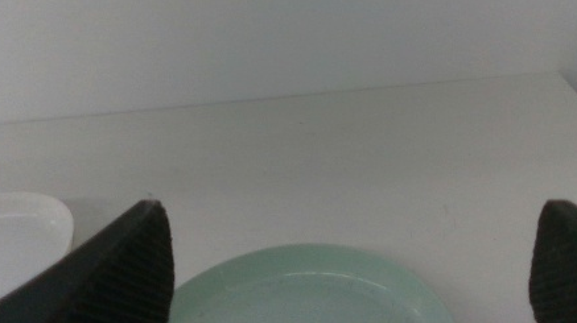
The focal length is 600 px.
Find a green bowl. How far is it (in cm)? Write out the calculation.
Location: (313, 284)
Opposite edges: (184, 284), (423, 284)
Apparent span = 423 − 184 = 239 px
True span ≈ 14.8 cm
Depth = focal length × true span / apparent span = 600 × 14.8 / 239 = 37.2 cm
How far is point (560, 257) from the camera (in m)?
0.106
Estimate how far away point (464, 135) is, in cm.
54.7
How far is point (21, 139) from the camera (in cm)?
64.8
